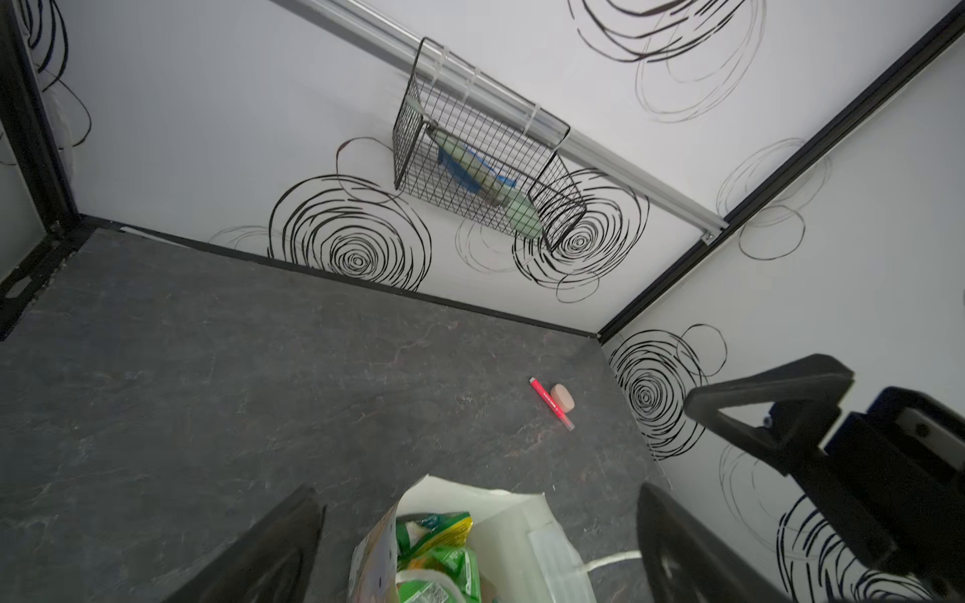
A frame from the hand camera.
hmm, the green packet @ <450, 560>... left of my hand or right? left
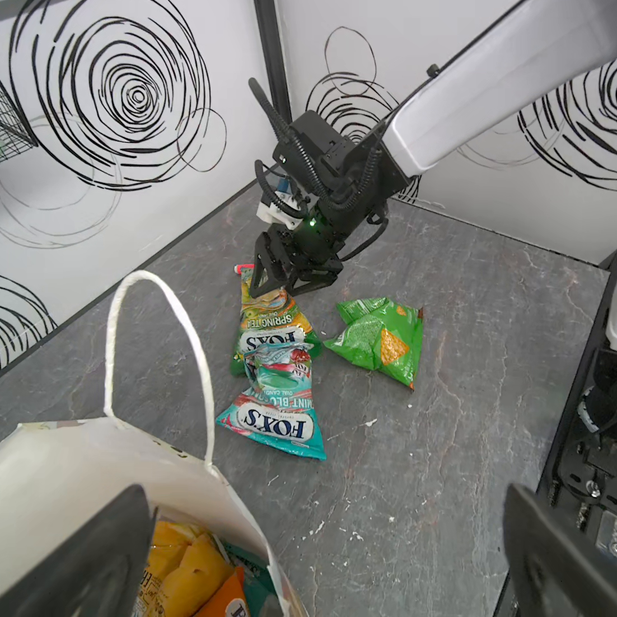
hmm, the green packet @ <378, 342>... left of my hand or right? right
